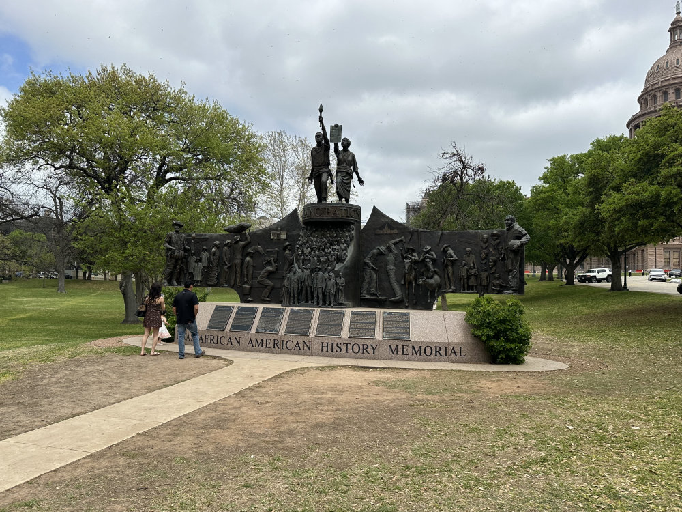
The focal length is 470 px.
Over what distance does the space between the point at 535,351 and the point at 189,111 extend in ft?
67.7

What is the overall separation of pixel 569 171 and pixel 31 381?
4067 centimetres

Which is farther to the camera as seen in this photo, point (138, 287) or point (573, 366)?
point (138, 287)

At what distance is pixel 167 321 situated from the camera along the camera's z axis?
15.1m

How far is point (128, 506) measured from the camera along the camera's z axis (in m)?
4.09

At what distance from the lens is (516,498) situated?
4223mm

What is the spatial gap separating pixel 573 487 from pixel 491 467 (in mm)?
793

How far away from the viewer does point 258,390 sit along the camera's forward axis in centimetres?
852

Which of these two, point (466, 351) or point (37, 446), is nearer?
point (37, 446)

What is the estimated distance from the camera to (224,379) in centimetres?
941

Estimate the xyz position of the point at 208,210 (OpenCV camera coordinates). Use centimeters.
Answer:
(-706, -241, 2523)

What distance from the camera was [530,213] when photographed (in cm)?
4069

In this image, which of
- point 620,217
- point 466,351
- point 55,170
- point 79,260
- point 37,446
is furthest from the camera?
point 79,260

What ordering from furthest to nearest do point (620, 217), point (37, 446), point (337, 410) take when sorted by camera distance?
point (620, 217), point (337, 410), point (37, 446)

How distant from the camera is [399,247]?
14703 millimetres

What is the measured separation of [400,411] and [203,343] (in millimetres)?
8461

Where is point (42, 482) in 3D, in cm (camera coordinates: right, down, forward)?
(-290, 219, 460)

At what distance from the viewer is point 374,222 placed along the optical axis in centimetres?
1512

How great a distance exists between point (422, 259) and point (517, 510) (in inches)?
415

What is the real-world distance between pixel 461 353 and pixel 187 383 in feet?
21.4

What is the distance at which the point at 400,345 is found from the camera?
39.3ft

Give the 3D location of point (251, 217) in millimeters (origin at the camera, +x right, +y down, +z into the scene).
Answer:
(-7097, -3073, 37812)
